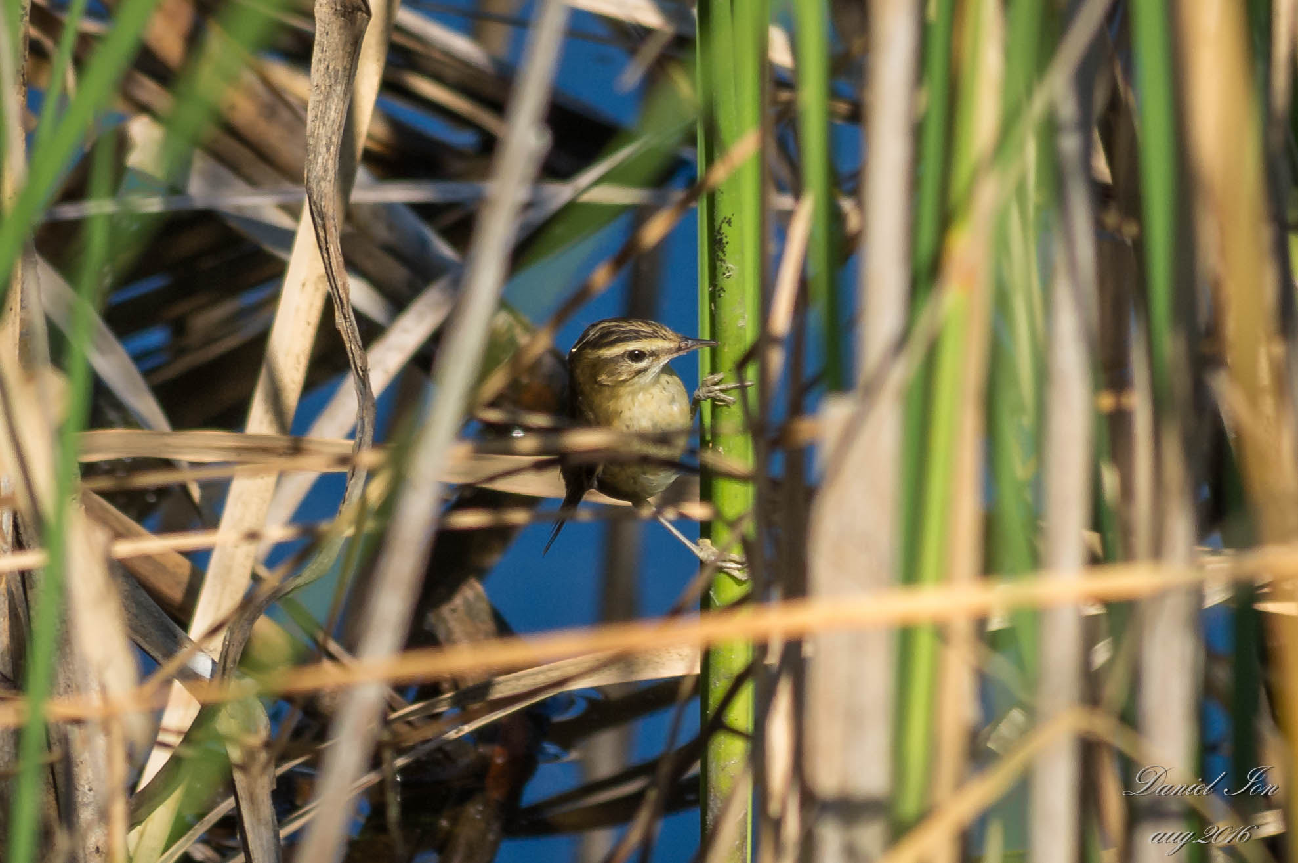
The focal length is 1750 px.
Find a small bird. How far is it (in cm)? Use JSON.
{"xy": [635, 406], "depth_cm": 50.4}
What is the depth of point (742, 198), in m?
0.345
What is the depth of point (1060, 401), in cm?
28.3
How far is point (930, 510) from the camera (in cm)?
27.4
